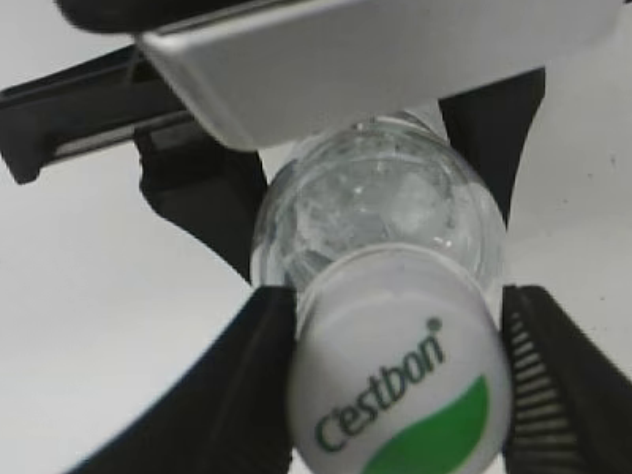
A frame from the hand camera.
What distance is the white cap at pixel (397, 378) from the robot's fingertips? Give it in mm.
26 millimetres
